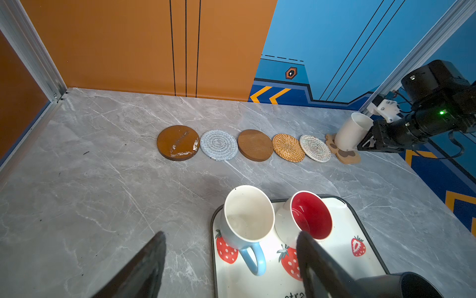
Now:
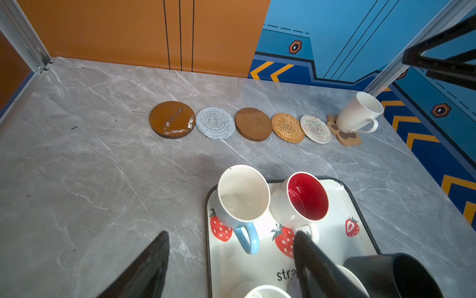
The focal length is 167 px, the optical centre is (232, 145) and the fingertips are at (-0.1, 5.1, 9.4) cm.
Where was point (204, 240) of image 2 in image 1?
[210, 263]
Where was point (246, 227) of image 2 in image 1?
[252, 247]
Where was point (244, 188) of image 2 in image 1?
[249, 209]
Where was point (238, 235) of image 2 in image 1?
[244, 256]
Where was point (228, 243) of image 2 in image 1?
[235, 265]
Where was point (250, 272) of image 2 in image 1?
[257, 295]
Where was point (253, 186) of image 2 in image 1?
[258, 206]
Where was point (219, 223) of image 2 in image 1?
[225, 244]
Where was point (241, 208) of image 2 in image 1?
[246, 229]
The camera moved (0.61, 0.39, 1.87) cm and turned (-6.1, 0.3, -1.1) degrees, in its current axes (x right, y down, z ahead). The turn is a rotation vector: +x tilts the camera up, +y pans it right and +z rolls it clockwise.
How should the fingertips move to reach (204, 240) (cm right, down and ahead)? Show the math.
In image 1: (210, 263)
Lens distortion: small
With the camera's turn undone = (210, 263) rotated by (6.1, -0.3, 1.1) degrees = (209, 238)
Disparity in x = 209 - 204 = 5 px, too small to triangulate
Estimated depth: about 30.2 cm
Right of the camera: about -5.0 cm
Down from the camera: about 16.0 cm
From the fingertips = (right, down, depth) - fingertips = (-5.0, 16.0, 30.2) - (-0.1, 5.1, 9.4) = (-4.9, 10.9, 20.8) cm
If I closed now, would that point be between the fingertips? no
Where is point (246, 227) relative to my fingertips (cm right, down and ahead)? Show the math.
In image 1: (252, 247)
Lens distortion: small
With the camera's turn undone = (252, 247) rotated by (6.1, -0.3, 1.1) degrees = (248, 224)
Disparity in y = 224 - 227 = -3 px, too small to triangulate
Estimated depth: about 23.8 cm
Right of the camera: about 2.0 cm
Down from the camera: about 10.8 cm
From the fingertips = (right, down, depth) - fingertips = (2.0, 10.8, 23.8) - (-0.1, 5.1, 9.4) = (2.1, 5.7, 14.4) cm
If I closed now, would that point be between the fingertips? no
